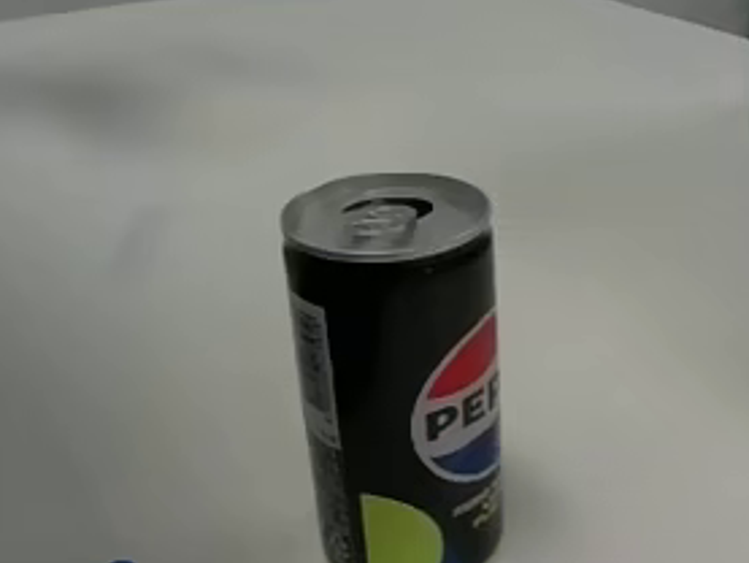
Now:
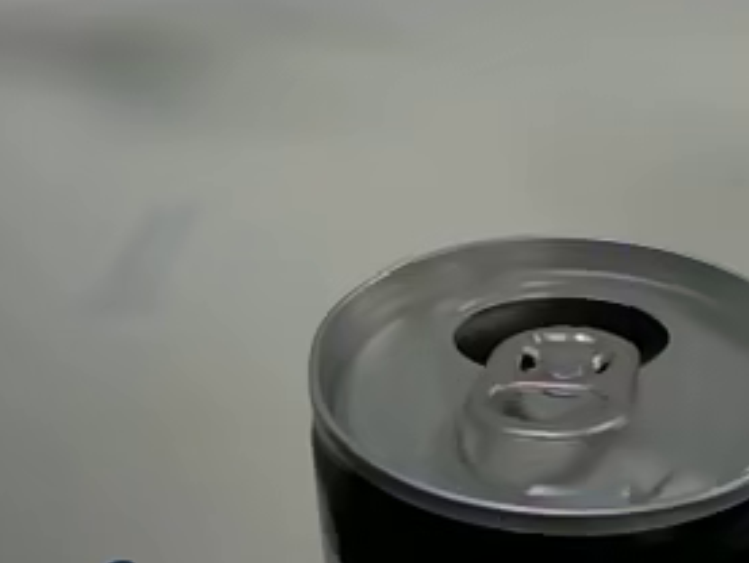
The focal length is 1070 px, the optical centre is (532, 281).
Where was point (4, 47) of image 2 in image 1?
[1, 94]
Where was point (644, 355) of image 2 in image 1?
[420, 213]
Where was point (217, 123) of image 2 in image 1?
[184, 145]
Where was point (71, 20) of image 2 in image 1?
[51, 70]
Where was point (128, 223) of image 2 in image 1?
[128, 217]
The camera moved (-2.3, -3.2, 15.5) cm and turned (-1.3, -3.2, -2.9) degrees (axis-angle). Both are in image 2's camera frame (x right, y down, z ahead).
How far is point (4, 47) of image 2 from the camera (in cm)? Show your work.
Same point in image 1: (1, 94)
Lens distortion: small
Without the rotation = (1, 94) rotated by (1.3, 3.2, 2.9) degrees = (82, 49)
Parallax in x = 82 - 4 = 78 px
Pixels from centre = 82 - 532 = -450 px
Depth = (focal length * move right - pixels from centre * move ahead) / parallax = (1070 * (-2.3) - (-450) * 15.5) / 78 = (-2461 - (-6975)) / 78 = 4514 / 78 = 57.9 cm
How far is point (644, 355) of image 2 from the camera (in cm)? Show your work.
Same point in image 1: (420, 213)
Lens distortion: small
Without the rotation = (420, 213) rotated by (1.3, 3.2, 2.9) degrees = (484, 185)
Parallax in y = 185 - 355 = -170 px
Pixels from centre = 185 - 281 = -96 px
Depth = (focal length * move down - pixels from centre * move ahead) / parallax = (1070 * (-3.2) - (-96) * 15.5) / (-170) = (-3424 - (-1488)) / (-170) = -1936 / (-170) = 11.4 cm
